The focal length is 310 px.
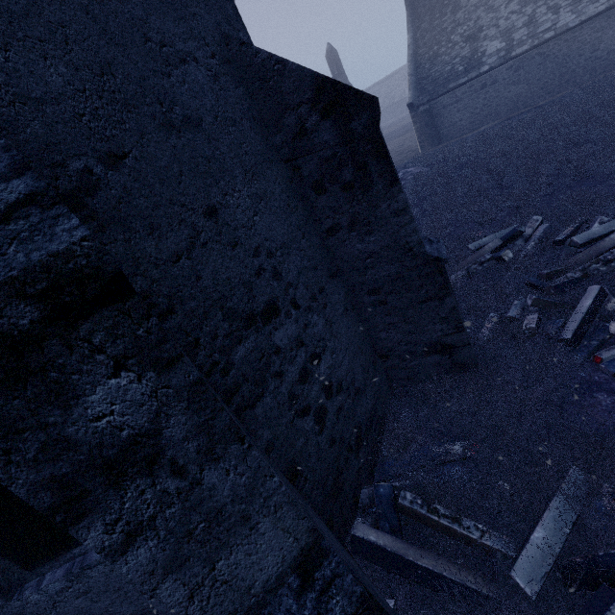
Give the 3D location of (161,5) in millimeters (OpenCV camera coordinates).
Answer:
(-1123, -2330, 2371)

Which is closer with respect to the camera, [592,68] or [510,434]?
[510,434]

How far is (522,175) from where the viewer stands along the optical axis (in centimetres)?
950

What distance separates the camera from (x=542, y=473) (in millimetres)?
3012

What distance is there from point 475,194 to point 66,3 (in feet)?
34.5

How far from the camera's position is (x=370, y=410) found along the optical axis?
4188mm

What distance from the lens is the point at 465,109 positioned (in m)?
19.8

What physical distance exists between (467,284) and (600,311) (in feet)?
7.30

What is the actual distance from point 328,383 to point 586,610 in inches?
99.9

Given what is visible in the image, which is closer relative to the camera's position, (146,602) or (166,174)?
(166,174)

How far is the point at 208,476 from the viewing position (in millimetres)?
1247

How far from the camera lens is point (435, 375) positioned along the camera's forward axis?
462 cm

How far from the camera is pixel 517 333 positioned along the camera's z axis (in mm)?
4402

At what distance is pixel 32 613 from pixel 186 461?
9.78ft

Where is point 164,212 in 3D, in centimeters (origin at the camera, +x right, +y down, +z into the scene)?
(-101, -67, 218)

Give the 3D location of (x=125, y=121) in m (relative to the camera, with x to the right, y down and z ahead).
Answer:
(-1.21, -1.23, 2.04)

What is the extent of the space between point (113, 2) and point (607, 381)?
20.2ft

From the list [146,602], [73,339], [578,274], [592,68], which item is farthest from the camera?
[592,68]

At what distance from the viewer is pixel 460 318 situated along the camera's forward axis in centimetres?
408

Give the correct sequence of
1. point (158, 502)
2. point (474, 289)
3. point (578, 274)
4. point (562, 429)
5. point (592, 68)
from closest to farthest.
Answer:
point (158, 502) → point (562, 429) → point (578, 274) → point (474, 289) → point (592, 68)

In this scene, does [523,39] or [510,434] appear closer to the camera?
[510,434]

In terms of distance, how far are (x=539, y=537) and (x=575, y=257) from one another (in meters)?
4.65

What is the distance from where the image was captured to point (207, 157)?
2531 millimetres
